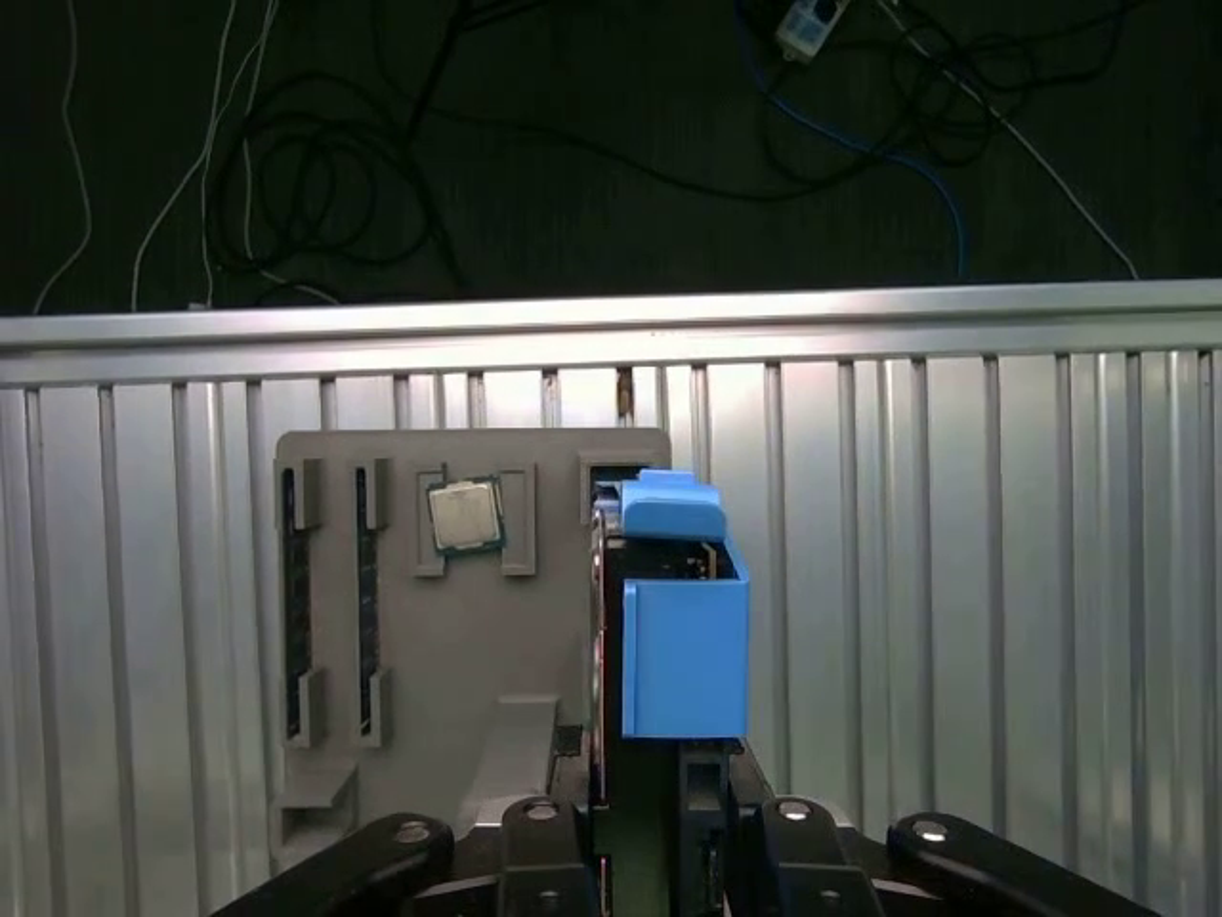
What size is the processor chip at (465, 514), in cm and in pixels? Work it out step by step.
True size ≈ 3.5 cm
Edge pixels: (462, 482), (470, 551)
Size in the image = sqrt((470 - 462)^2 + (551 - 482)^2) = 69 px
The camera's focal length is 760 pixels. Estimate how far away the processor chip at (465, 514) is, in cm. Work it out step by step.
Depth = focal length * true size / size in the image = 760 * 3.5 / 69 = 38.6 cm
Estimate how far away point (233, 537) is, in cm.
40.6
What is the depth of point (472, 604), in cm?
40.0
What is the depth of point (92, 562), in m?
0.404
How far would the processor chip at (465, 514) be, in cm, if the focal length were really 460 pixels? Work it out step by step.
Depth = focal length * true size / size in the image = 460 * 3.5 / 69 = 23.3 cm
